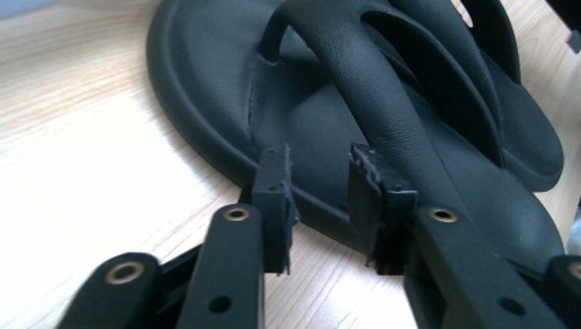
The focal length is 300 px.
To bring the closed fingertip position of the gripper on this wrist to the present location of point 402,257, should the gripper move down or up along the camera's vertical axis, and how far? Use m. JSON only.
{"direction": "down", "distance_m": 0.018}

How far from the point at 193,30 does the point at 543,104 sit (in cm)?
34.1

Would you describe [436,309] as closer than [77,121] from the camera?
Yes

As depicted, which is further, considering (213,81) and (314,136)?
(314,136)

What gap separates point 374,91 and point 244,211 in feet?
0.209

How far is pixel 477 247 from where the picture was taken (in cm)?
6.1

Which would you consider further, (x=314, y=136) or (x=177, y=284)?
(x=314, y=136)

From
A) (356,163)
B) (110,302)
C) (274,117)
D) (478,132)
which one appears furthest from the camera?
(478,132)

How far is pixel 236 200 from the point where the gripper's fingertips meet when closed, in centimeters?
4.8

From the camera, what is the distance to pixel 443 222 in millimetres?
69

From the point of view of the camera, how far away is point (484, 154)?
195 mm

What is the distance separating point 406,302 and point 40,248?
17.1 centimetres

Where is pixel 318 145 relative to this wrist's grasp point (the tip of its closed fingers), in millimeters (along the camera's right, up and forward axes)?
(5, 16, 42)

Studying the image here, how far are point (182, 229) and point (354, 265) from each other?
8.9 cm

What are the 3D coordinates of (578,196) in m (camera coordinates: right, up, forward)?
(0.263, -0.030, 0.268)

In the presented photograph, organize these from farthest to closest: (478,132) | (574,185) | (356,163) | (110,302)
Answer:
(574,185), (478,132), (356,163), (110,302)

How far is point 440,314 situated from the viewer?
0.063 metres

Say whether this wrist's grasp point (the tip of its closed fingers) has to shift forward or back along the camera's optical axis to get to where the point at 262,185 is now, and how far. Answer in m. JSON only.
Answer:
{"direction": "back", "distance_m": 0.038}

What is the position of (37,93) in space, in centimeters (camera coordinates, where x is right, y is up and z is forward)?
(-10.8, 3.0, 12.6)

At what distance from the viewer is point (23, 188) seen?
0.113 m

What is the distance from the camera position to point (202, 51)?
144 millimetres

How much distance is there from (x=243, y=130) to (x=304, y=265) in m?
0.072

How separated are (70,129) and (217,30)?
0.085 metres

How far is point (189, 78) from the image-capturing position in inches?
5.41

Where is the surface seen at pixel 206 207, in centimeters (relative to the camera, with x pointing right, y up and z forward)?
(-3.8, -2.0, 13.7)

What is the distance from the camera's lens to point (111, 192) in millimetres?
125

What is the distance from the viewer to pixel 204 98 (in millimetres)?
133
